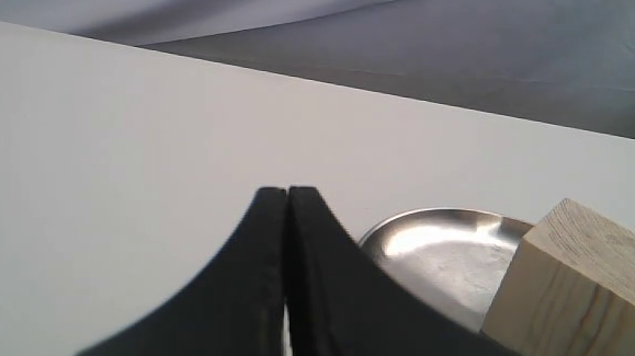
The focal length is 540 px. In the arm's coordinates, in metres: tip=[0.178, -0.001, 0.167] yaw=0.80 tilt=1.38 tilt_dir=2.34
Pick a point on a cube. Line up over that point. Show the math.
Cube: at (568, 295)
Going straight down, the gripper lands: below the image
Error right in the image ≈ 0.180 m
Error up in the image ≈ 0.115 m
Image right, in the arm's axes = (cos(yaw), sin(yaw)) = (cos(0.80), sin(0.80)) = (0.697, 0.717)
Image up, in the arm's axes = (-sin(yaw), cos(yaw)) = (-0.717, 0.697)
Move = error right × image right + error up × image up = 0.180 × (0.697, 0.717) + 0.115 × (-0.717, 0.697) = (0.043, 0.209) m
New position = tip + move = (0.178, -0.001) + (0.043, 0.209) = (0.221, 0.208) m
Length of the move = √(0.043² + 0.209²) = 0.213 m
Lined up already (within 0.02 m)? 0.213 ≥ 0.02, so no
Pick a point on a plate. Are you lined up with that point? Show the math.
Plate: at (432, 250)
Going straight down, the gripper lands: below the image
Error right in the image ≈ 0.147 m
Error up in the image ≈ 0.204 m
Image right, in the arm's axes = (cos(yaw), sin(yaw)) = (cos(0.80), sin(0.80)) = (0.697, 0.717)
Image up, in the arm's axes = (-sin(yaw), cos(yaw)) = (-0.717, 0.697)
Move = error right × image right + error up × image up = 0.147 × (0.697, 0.717) + 0.204 × (-0.717, 0.697) = (-0.044, 0.248) m
New position = tip + move = (0.178, -0.001) + (-0.044, 0.248) = (0.134, 0.247) m
Length of the move = √((-0.044)² + 0.248²) = 0.252 m
Lined up (within 0.02 m)? 0.252 ≥ 0.02, so no
